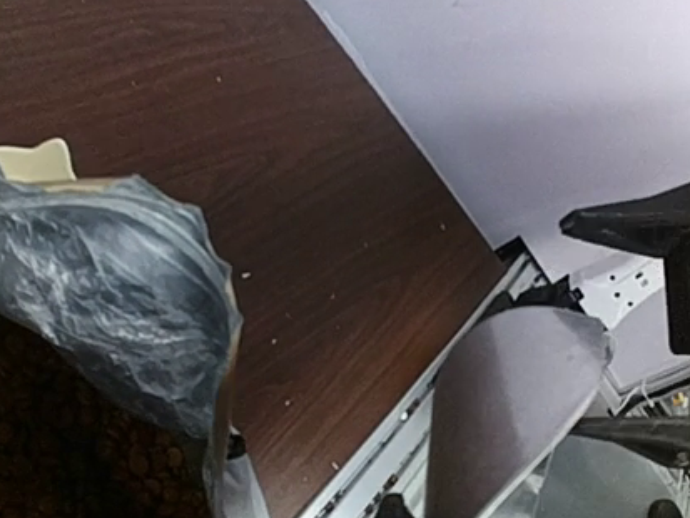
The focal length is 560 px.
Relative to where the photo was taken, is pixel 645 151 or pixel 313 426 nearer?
pixel 313 426

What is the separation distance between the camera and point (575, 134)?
2.272 ft

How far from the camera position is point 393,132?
2.454 feet

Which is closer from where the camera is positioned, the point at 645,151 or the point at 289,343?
the point at 289,343

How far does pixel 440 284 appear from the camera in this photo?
0.661 metres

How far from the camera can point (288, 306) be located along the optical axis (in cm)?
51.4

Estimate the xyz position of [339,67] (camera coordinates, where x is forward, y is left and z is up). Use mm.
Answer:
(745, 11, 262)

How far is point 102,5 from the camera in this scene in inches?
20.88

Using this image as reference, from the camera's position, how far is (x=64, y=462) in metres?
0.182

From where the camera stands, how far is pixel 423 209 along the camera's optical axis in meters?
0.709

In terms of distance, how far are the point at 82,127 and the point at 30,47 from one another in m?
0.104

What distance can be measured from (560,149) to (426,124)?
205 millimetres

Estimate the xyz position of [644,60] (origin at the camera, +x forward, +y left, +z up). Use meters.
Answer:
(0.601, -0.370, 0.248)

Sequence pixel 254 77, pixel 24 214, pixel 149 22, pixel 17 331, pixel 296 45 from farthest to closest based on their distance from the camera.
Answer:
pixel 296 45
pixel 254 77
pixel 149 22
pixel 17 331
pixel 24 214

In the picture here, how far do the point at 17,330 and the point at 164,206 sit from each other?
0.115 m

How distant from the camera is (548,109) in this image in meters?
0.700

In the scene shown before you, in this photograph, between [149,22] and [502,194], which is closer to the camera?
[149,22]

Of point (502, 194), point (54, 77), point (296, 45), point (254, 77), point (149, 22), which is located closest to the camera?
point (54, 77)

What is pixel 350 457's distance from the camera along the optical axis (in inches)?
18.71

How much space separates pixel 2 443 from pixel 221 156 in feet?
1.352

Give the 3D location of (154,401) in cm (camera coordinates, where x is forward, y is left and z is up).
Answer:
(15.0, 5.4, -4.0)

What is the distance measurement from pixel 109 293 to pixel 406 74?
2.405ft

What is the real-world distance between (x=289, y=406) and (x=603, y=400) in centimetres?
52.6
